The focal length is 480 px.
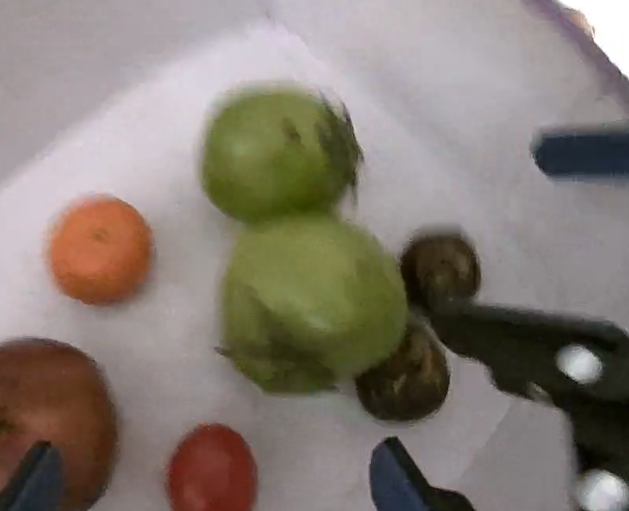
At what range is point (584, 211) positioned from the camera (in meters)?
0.21

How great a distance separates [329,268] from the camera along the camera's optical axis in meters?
0.16

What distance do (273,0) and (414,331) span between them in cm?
19.3

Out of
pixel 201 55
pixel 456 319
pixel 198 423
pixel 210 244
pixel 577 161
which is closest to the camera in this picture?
pixel 456 319

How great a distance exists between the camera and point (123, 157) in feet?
0.70

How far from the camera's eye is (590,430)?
0.279ft

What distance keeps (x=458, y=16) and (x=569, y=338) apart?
0.539ft

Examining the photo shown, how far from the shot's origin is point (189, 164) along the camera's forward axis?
22.1 cm

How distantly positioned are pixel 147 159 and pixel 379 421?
0.527ft

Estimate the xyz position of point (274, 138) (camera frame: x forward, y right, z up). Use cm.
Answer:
(17.6, -1.4, 4.4)

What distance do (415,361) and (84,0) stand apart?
0.20 metres

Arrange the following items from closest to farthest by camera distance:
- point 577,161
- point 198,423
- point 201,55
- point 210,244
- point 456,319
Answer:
point 456,319 → point 577,161 → point 198,423 → point 210,244 → point 201,55

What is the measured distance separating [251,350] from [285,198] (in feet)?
0.19

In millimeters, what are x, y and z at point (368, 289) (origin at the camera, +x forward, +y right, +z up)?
(161, 18, -11)

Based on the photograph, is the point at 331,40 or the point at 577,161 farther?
the point at 331,40

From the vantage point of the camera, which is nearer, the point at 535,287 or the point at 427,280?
the point at 427,280

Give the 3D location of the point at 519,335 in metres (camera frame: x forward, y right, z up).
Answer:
(0.113, 0.052, -0.018)

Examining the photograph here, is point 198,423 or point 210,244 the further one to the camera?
point 210,244

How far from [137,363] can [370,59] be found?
0.658 ft

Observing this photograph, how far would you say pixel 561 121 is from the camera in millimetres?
200

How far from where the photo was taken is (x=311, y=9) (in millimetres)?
254

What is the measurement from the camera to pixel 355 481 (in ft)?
0.63

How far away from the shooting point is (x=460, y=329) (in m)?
0.13
